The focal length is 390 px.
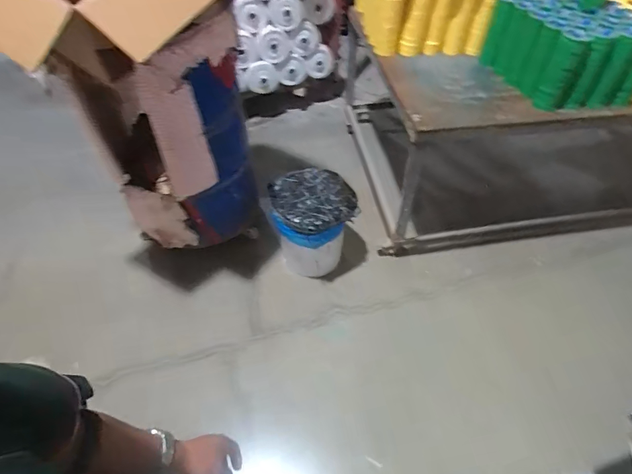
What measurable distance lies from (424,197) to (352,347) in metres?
1.142

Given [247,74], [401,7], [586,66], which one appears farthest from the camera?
[247,74]

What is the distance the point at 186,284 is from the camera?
1816 millimetres

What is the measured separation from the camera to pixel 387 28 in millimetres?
1708

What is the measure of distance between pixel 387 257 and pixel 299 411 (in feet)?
2.599

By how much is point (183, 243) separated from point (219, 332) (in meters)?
0.407

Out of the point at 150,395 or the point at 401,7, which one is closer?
the point at 150,395

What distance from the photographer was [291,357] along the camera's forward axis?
151.6 cm

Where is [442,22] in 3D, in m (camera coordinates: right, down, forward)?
(0.547, -0.922, 1.693)

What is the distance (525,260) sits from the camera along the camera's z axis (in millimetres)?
1857

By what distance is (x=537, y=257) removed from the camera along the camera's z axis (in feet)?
6.148

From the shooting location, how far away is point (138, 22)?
900 millimetres

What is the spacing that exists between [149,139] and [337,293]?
1251 mm

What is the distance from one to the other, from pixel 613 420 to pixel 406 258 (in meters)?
1.021

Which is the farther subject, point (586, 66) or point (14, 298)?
point (14, 298)

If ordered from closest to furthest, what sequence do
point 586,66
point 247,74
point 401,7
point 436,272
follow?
1. point 586,66
2. point 401,7
3. point 436,272
4. point 247,74

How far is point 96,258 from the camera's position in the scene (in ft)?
6.110

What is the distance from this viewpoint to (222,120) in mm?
1403

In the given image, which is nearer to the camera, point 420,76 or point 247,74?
point 420,76

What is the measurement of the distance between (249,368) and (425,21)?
5.223 feet

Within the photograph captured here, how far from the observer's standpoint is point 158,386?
1453mm

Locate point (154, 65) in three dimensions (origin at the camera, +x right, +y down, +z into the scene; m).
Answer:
(-0.445, -0.472, 1.110)

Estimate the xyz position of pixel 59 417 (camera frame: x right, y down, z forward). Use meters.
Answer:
(-0.245, 0.172, 0.380)
